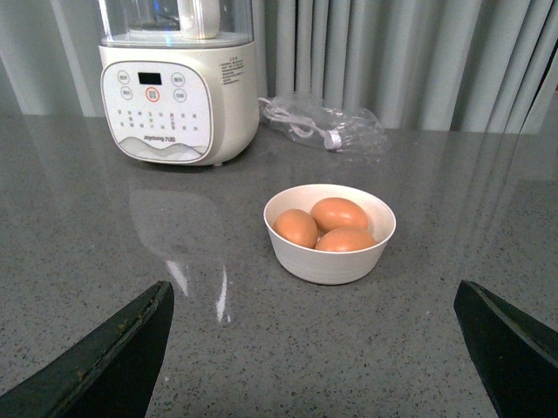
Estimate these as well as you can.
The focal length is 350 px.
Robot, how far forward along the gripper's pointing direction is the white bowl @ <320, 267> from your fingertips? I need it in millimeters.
146 millimeters
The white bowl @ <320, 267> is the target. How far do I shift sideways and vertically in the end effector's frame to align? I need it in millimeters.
right 24 millimeters, then down 109 millimeters
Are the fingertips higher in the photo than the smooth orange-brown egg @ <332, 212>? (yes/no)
no
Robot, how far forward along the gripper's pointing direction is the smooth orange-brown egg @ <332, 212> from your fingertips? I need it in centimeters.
21.5 centimeters
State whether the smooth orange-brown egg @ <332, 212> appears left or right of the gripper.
right
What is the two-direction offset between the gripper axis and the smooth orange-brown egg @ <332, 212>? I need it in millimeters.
right 42 millimeters, then down 98 millimeters
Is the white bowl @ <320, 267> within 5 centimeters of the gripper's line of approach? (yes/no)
no
